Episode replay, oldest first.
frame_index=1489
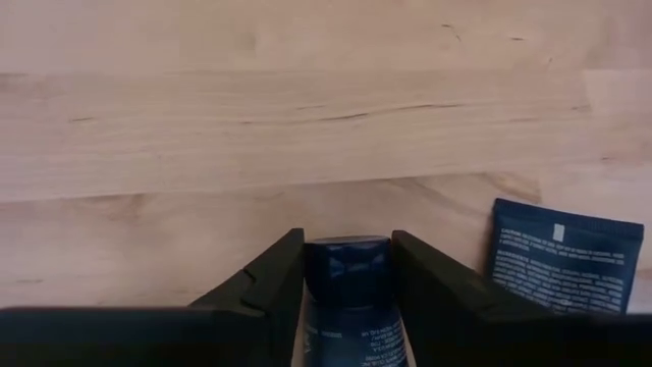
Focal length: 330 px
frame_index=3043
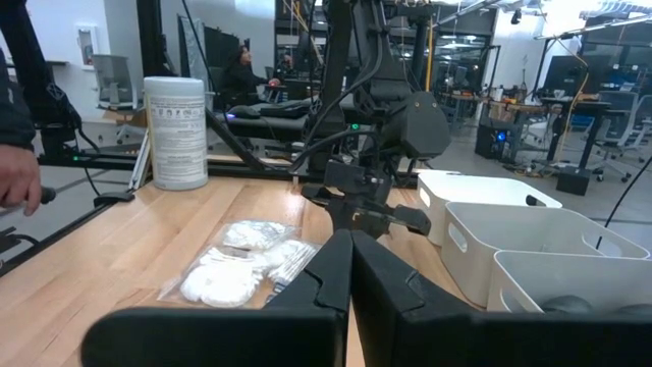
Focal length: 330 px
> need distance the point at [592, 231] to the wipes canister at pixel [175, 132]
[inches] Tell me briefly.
Best guess: 26.6 inches.
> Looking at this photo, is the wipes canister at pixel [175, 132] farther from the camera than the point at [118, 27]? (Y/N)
N
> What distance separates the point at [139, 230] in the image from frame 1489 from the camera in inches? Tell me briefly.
Close to 4.3 inches.
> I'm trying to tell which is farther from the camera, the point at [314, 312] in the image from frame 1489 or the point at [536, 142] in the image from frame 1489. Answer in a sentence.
The point at [536, 142] in the image from frame 1489 sits farther back.
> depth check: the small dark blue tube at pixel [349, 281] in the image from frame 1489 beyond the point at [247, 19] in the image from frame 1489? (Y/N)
N
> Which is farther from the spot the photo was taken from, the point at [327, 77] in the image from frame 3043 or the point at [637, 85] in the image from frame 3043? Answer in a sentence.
The point at [637, 85] in the image from frame 3043 is more distant.
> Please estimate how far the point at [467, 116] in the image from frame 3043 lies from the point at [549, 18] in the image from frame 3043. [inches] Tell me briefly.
About 60.8 inches apart.
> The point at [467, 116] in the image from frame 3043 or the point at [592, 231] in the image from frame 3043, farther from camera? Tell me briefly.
The point at [467, 116] in the image from frame 3043.
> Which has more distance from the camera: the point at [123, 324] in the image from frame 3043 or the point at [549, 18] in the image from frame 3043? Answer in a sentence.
The point at [549, 18] in the image from frame 3043 is farther.
